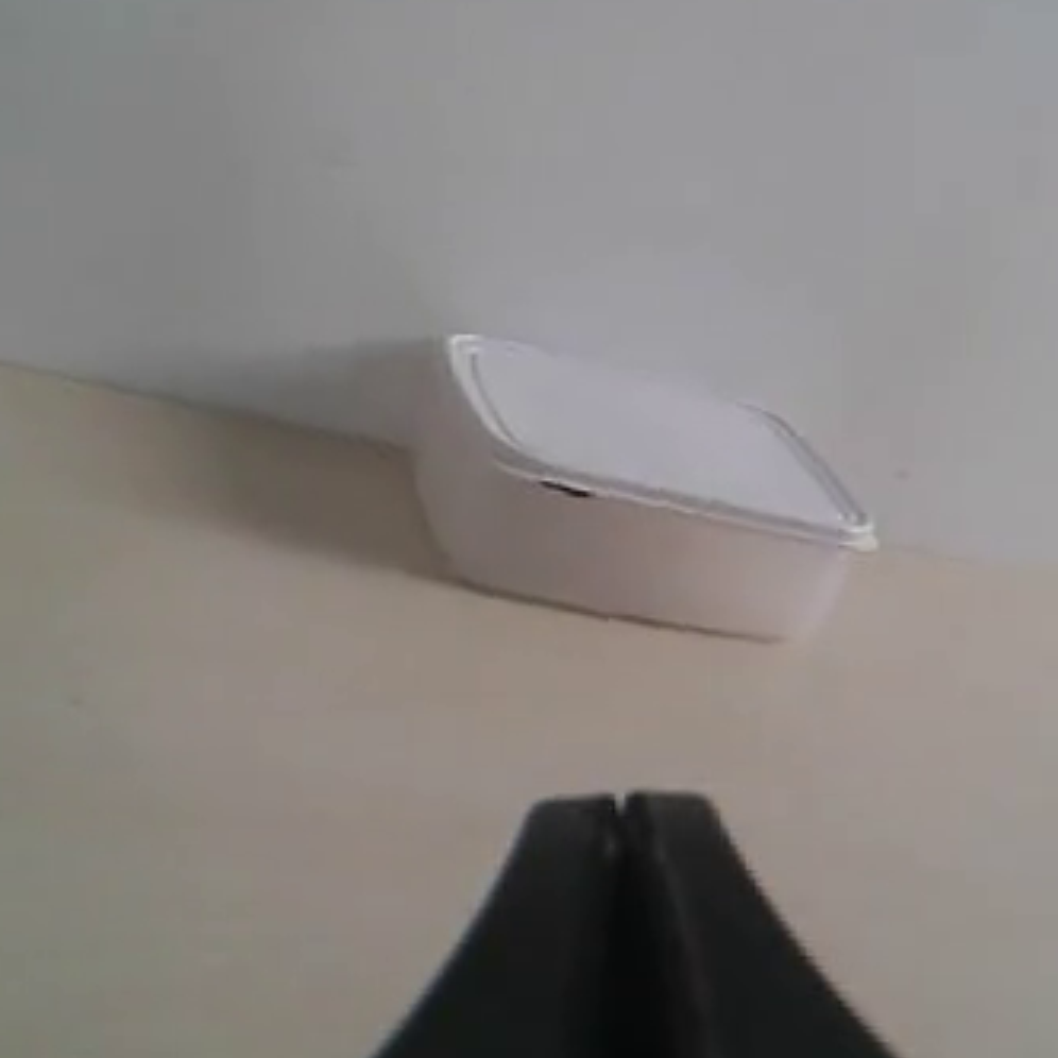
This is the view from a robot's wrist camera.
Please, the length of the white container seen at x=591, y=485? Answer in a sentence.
In real life, the white container seen at x=591, y=485 is about 188 mm long.
